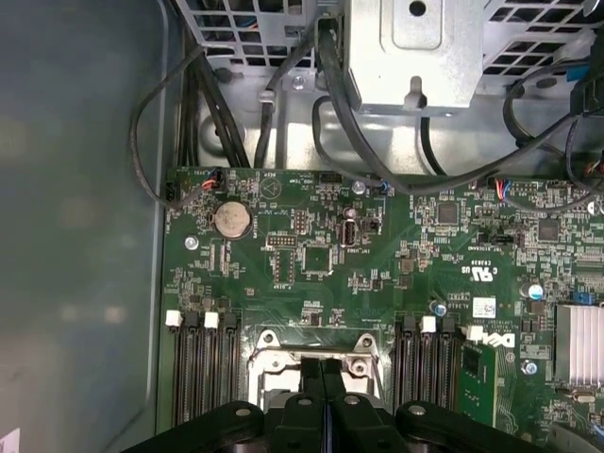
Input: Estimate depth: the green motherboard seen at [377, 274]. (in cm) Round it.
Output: I'd say 21 centimetres.
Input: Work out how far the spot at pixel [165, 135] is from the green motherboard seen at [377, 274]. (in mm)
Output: Roughly 145 millimetres.
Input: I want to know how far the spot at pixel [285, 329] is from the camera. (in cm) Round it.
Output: Approximately 21 centimetres.
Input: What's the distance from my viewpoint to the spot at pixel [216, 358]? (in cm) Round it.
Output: 21 centimetres.
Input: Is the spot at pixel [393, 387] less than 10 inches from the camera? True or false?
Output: true
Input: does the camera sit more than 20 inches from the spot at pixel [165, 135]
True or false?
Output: false
